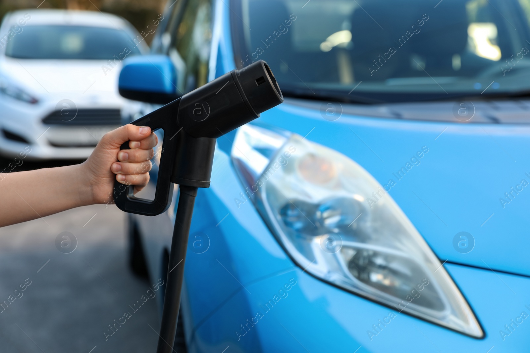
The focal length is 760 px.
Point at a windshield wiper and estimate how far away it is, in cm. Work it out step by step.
Location: (328, 96)
Opposite edges: (281, 90), (384, 102)
Size in pixels = sqrt((384 - 281)^2 + (102 - 90)^2) = 104 px
Actual size: about 28.7 cm
Depth = focal length * actual size / size in pixels = 760 * 28.7 / 104 = 209.7 cm
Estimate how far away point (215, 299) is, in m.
1.687
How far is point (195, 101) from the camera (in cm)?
141.2
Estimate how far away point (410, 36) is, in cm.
242.2
